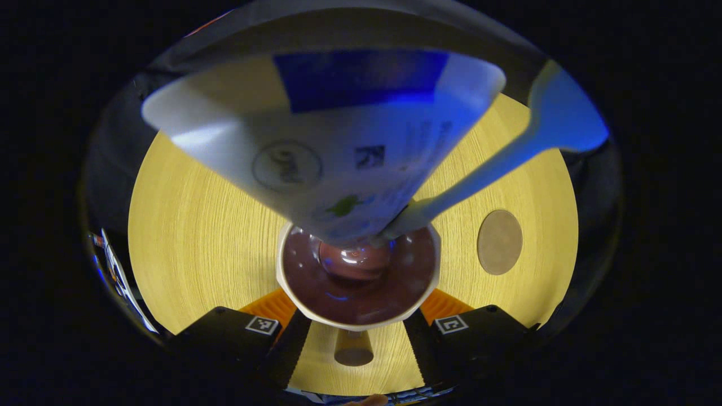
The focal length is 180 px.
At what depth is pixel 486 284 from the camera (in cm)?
23.5
